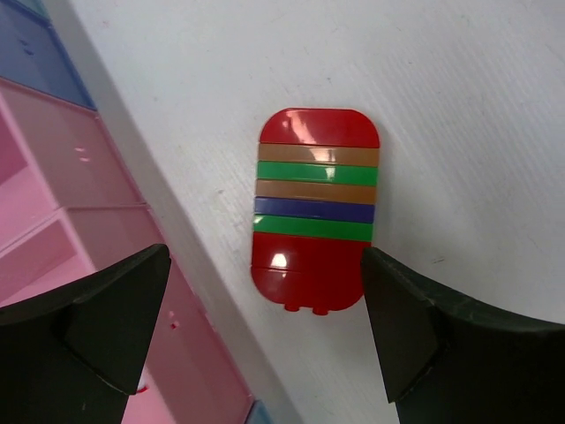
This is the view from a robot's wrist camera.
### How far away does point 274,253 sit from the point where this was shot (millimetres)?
187 millimetres

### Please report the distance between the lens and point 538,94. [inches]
7 inches

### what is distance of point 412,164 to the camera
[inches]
8 inches

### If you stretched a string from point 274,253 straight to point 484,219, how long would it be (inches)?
5 inches

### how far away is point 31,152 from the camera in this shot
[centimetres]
16 centimetres

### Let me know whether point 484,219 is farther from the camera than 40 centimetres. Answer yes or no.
no

